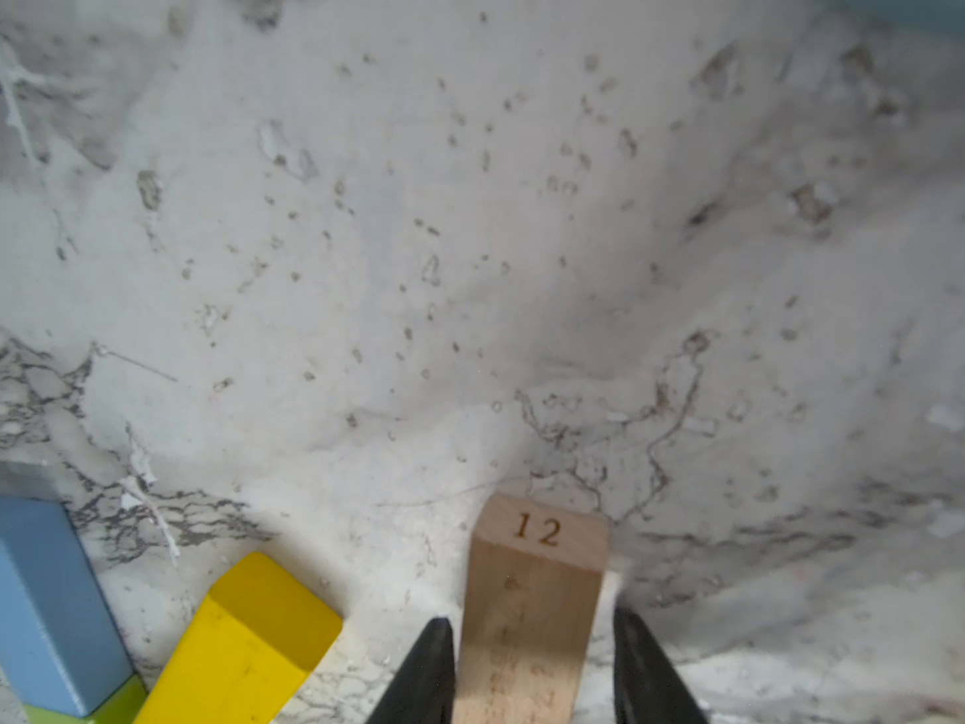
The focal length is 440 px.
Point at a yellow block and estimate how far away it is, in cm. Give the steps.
Position in the image: (261, 633)
Edge pixels: (177, 647), (270, 720)
Size in pixels = √((270 − 177)² + (720 − 647)²) = 118 px
Physical size ≈ 2.8 cm
Depth = focal length × physical size / size in pixels = 440 × 2.8 / 118 = 10.4 cm
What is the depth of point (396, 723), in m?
0.067
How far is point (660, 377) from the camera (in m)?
0.077
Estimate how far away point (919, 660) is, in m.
0.084
